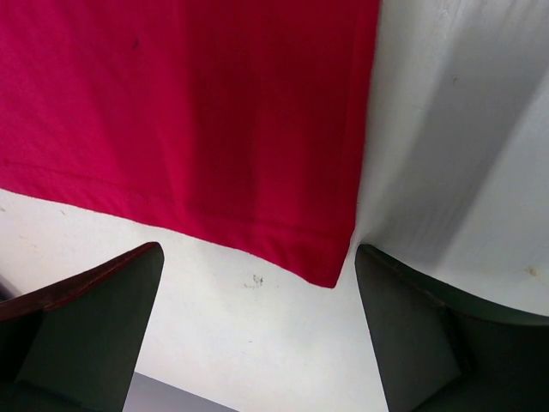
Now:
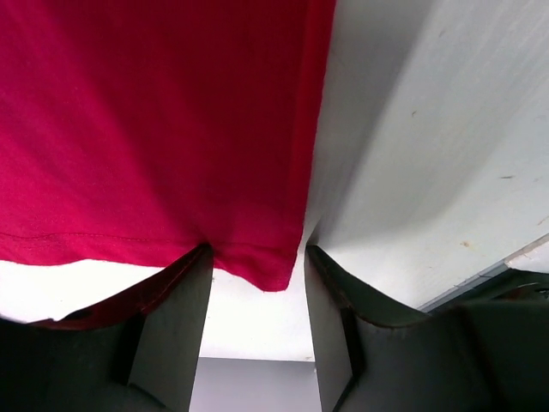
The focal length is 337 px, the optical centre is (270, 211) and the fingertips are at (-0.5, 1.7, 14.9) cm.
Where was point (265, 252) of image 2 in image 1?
[307, 234]
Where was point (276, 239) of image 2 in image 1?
[322, 221]
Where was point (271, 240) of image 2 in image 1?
[314, 222]
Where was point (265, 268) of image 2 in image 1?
[308, 254]
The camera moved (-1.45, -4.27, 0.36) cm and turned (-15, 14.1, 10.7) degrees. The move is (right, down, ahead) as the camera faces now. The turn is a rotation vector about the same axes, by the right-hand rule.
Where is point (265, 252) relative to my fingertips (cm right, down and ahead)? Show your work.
Same point in image 1: (307, 234)
Lens distortion: small
Without the rotation = (307, 234) rotated by (15, -14.1, -10.7) degrees = (219, 145)
Parallax in y = 145 - 252 = -107 px
Pixels from centre = 145 - 211 = -66 px
Depth = (focal length * move down - pixels from centre * move ahead) / parallax = (337 * (-4.27) - (-66) * 0.36) / (-107) = (-1438.99 - (-23.76)) / (-107) = -1415.23 / (-107) = 13.2 cm
Right of the camera = (x - centre x) * depth / focal length = (265 - 270) * 13.2 / 337 = -0.2 cm
Down from the camera = (y - centre y) * depth / focal length = (252 - 211) * 13.2 / 337 = 1.6 cm
Offset = (right, down, depth) - fingertips = (-0.2, 1.6, 13.2) - (-0.5, 1.7, 14.9) = (0.3, -0.1, -1.7) cm
Between the fingers? maybe
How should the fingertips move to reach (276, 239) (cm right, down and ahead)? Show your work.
Same point in image 1: (322, 221)
Lens distortion: small
Without the rotation = (322, 221) rotated by (15, -14.1, -10.7) degrees = (231, 129)
Parallax in y = 129 - 239 = -110 px
Pixels from centre = 129 - 211 = -82 px
Depth = (focal length * move down - pixels from centre * move ahead) / parallax = (337 * (-4.27) - (-82) * 0.36) / (-110) = (-1438.99 - (-29.52)) / (-110) = -1409.47 / (-110) = 12.8 cm
Right of the camera = (x - centre x) * depth / focal length = (276 - 270) * 12.8 / 337 = 0.2 cm
Down from the camera = (y - centre y) * depth / focal length = (239 - 211) * 12.8 / 337 = 1.1 cm
Offset = (right, down, depth) - fingertips = (0.2, 1.1, 12.8) - (-0.5, 1.7, 14.9) = (0.7, -0.6, -2.1) cm
Between the fingers? no
